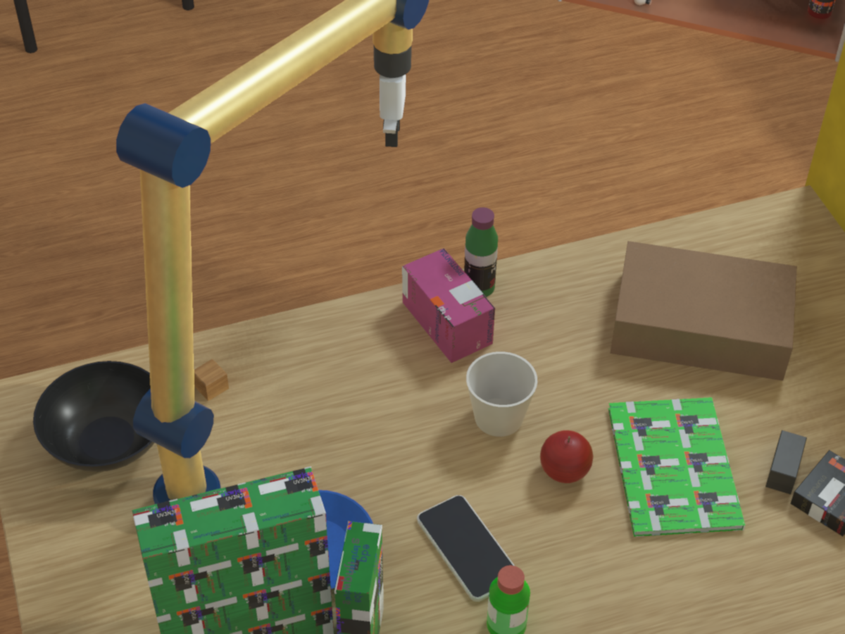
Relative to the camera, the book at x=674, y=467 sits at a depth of 1.9 meters.
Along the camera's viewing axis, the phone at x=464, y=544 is 1.8 meters out.
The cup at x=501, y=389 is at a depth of 2.0 meters.
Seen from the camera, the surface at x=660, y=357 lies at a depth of 2.0 meters.
